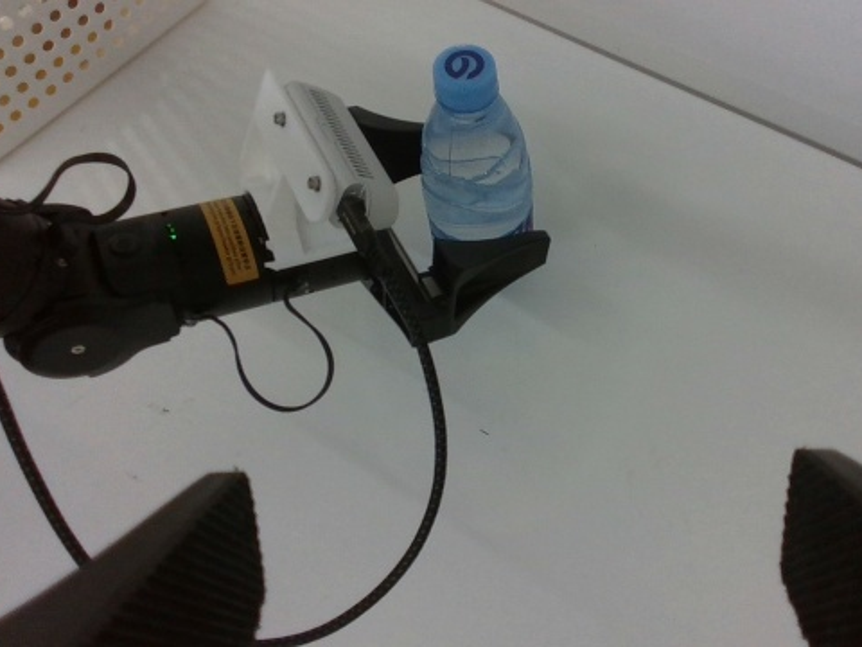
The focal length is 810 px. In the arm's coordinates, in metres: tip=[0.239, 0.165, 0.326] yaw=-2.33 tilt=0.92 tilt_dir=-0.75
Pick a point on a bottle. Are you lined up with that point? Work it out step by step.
Bottle: at (478, 171)
Where the gripper would land if lowered straight down: below the image
Gap right in the image ~ -0.015 m
Gap up in the image ~ 0.276 m
Image right, in the arm's axes = (cos(yaw), sin(yaw)) = (cos(-2.33), sin(-2.33)) = (-0.688, -0.725)
Image up, in the arm's axes = (-sin(yaw), cos(yaw)) = (0.725, -0.688)
Move = gap right * image right + gap up * image up = -0.015 * (-0.688, -0.725) + 0.276 * (0.725, -0.688) = (0.210, -0.179) m
Goal = tip + move = (0.239, 0.165) + (0.210, -0.179) = (0.449, -0.014) m
Distance to move = sqrt(0.210**2 + (-0.179)**2) = 0.276 m
Lined up (within 0.02 m)? 0.276 >= 0.02, so no
